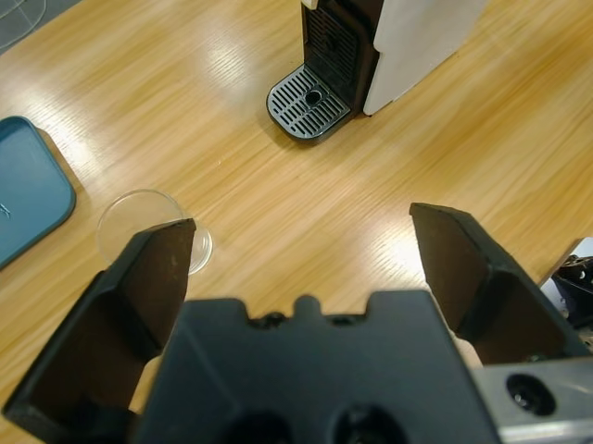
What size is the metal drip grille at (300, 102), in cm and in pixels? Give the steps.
Real size ≈ 8.0 cm
Opposite edges: (280, 82), (327, 129)
Size in the image = √((327 - 280)² + (129 - 82)²) = 66 px
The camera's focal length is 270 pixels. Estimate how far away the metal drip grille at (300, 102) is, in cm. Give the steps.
Depth = focal length · real size / size in the image = 270 · 8.0 / 66 = 32.7 cm
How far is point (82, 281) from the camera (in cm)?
30.2
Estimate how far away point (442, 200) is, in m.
0.324
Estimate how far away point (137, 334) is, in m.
0.081
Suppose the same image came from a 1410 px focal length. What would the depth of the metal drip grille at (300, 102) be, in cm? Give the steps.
Depth = focal length · real size / size in the image = 1410 · 8.0 / 66 = 170.9 cm
